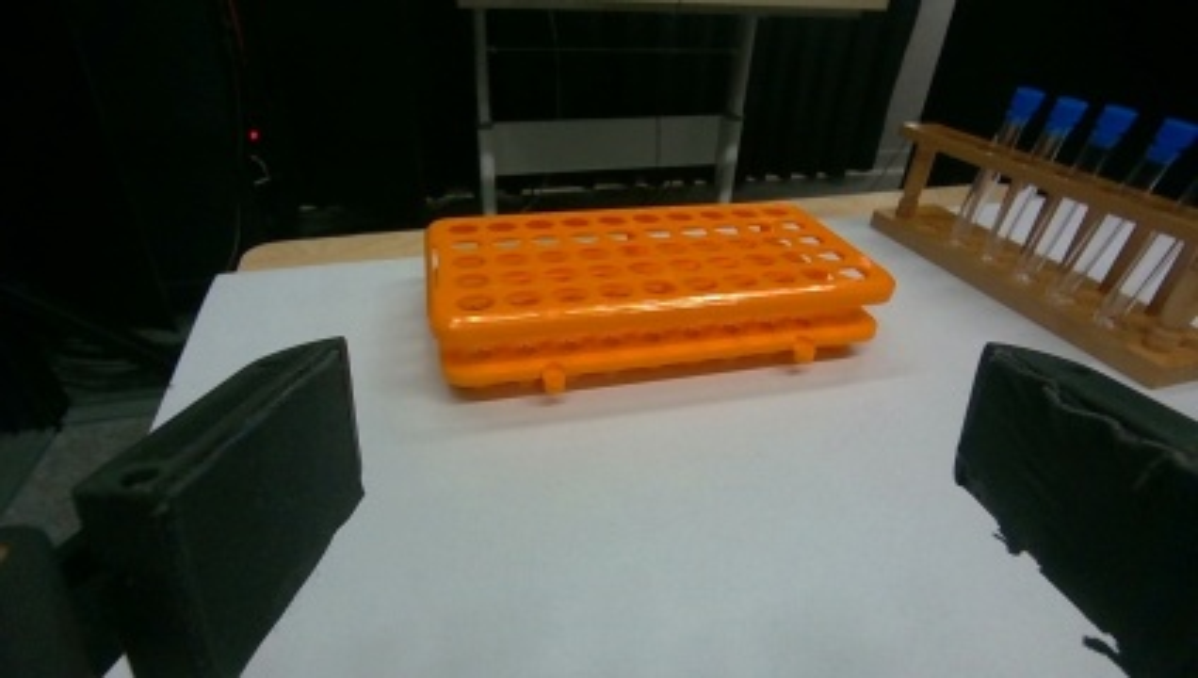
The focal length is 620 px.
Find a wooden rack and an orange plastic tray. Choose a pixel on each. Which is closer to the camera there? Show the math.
Wooden rack: pixel (1145, 346), depth ≈ 34.5 cm
Orange plastic tray: pixel (606, 289), depth ≈ 31.0 cm
Compare the depths: 31.0 < 34.5
Closer to the camera: orange plastic tray
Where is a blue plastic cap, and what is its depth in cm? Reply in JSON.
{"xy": [1029, 97], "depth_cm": 39.3}
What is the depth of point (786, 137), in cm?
249.5
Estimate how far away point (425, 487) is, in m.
0.254
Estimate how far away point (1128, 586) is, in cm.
6.6
